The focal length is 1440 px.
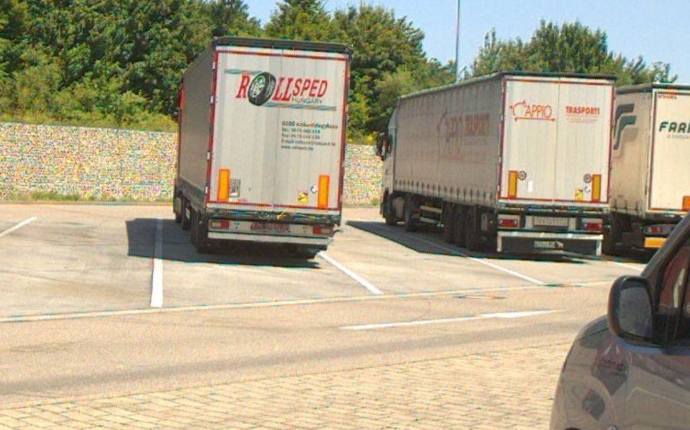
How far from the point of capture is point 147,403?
9098mm

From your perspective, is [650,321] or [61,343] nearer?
[650,321]

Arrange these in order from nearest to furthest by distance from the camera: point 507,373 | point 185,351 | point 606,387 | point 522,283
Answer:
1. point 606,387
2. point 507,373
3. point 185,351
4. point 522,283

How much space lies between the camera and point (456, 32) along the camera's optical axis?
230 ft

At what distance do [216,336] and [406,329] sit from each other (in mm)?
2360

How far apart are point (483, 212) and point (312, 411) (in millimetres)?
25383

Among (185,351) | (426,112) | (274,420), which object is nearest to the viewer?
(274,420)

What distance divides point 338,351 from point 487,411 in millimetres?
4167

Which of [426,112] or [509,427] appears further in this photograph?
[426,112]

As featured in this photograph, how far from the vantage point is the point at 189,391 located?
9643 millimetres

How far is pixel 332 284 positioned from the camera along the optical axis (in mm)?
23817

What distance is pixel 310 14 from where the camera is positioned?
70.5 meters

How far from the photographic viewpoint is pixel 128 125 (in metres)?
56.7

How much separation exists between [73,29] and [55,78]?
206 cm

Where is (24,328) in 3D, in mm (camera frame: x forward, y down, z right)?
(15282, 1170, -3442)

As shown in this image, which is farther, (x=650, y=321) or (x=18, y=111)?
(x=18, y=111)

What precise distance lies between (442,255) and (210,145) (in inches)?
326

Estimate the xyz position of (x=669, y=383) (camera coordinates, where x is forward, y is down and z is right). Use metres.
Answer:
(4.76, 0.51, 1.03)

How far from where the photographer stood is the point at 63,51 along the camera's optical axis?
5559 centimetres

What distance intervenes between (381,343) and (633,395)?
9.42 m

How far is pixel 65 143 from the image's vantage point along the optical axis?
170ft

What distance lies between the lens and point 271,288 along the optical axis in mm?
22300

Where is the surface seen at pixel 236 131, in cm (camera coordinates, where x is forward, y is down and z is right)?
(2654, -147, -200)
